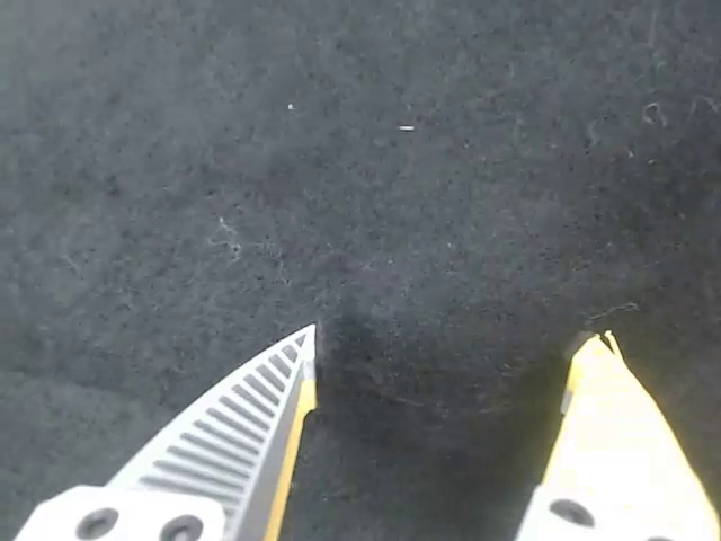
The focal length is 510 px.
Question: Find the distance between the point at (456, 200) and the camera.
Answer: 12.2 centimeters

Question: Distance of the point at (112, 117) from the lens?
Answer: 12.0 centimeters

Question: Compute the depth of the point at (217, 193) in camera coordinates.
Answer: 12.3 centimeters

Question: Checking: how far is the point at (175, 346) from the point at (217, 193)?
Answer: 4.1 centimeters

